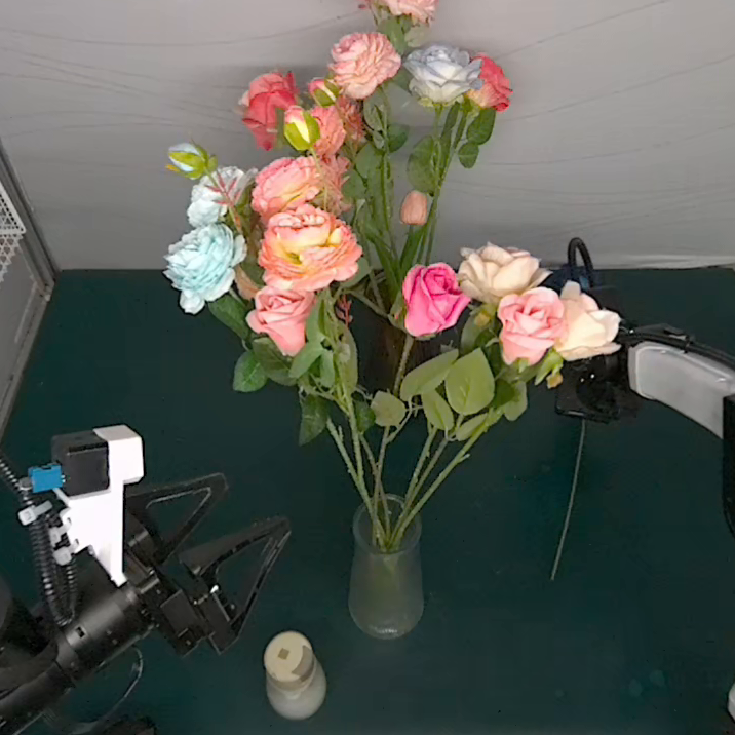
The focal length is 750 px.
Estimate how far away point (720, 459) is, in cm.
61.1
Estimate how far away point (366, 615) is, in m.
0.872
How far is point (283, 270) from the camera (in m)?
0.560
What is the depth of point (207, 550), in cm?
46.4
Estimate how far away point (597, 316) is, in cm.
60.8
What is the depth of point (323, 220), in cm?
57.6
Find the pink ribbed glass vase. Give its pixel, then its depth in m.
(400, 353), 0.637 m
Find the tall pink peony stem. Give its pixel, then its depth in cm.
(365, 67), 76.0 cm
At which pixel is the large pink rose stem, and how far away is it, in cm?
(269, 95), 83.2 cm
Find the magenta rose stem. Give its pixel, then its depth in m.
(435, 298), 0.583 m
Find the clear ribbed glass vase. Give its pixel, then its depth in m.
(385, 600), 0.887 m
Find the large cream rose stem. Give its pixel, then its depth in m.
(590, 333), 0.617 m
